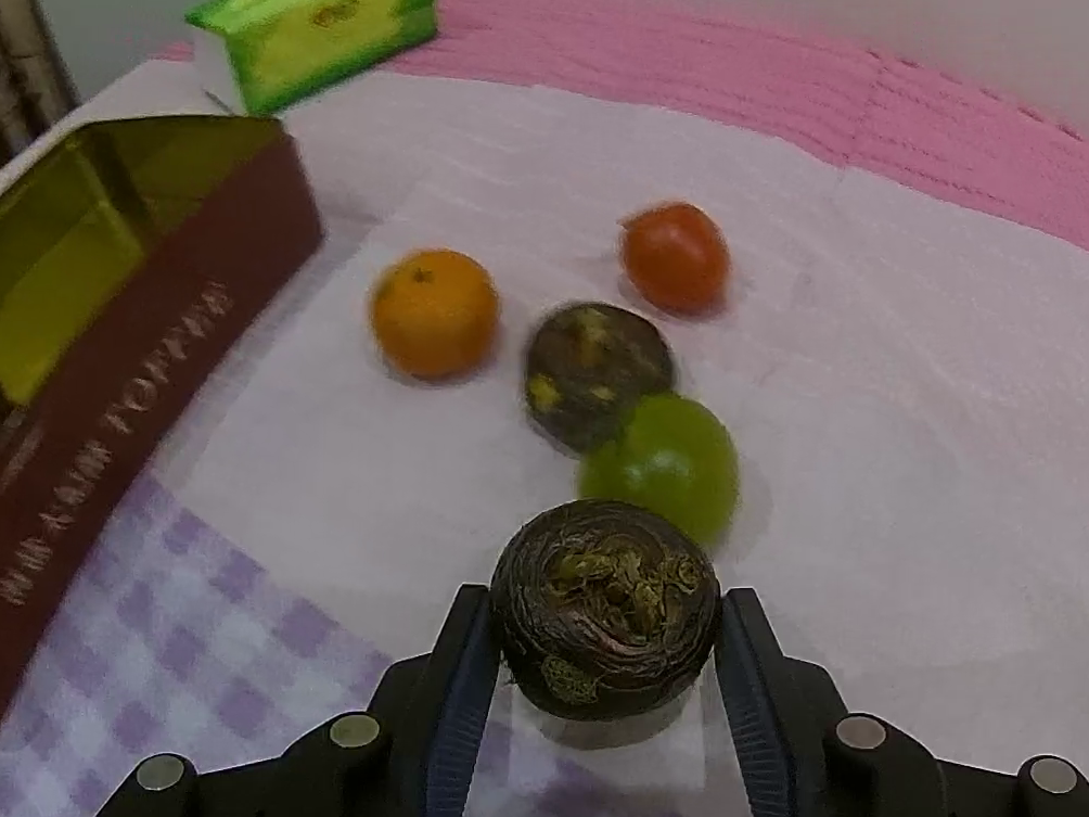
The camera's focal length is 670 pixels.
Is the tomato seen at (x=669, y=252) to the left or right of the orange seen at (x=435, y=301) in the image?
right
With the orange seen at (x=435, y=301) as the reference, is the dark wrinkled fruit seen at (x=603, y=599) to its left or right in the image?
right
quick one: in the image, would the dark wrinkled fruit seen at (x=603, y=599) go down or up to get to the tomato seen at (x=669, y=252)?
up
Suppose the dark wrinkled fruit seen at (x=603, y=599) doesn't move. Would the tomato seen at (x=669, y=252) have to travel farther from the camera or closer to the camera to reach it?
closer
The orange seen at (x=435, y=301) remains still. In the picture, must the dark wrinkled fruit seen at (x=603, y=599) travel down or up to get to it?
up
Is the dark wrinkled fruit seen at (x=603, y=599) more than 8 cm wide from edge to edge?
no
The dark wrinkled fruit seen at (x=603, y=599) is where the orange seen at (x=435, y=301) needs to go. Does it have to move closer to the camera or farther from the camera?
closer
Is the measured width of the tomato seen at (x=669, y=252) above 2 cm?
yes
